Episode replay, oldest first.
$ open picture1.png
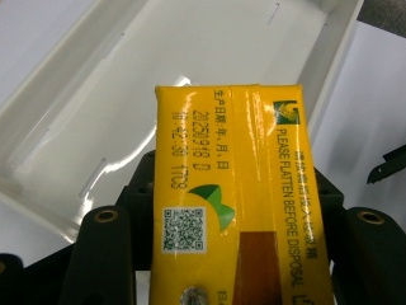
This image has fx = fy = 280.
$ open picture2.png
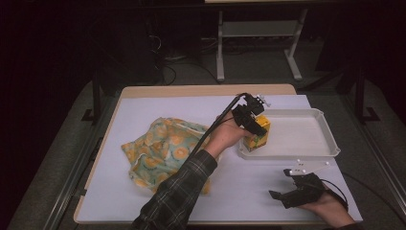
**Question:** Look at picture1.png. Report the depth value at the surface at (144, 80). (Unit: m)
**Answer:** 0.253 m

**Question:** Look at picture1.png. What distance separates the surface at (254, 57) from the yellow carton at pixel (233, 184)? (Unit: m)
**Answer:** 0.226 m

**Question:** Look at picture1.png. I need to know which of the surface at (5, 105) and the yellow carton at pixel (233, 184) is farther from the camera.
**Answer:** The surface at (5, 105)

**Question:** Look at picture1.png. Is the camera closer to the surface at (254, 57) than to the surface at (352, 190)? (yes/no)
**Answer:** No

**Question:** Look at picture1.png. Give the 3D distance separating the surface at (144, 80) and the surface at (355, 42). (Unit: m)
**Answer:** 0.218 m

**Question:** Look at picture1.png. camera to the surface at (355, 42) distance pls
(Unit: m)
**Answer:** 0.283 m

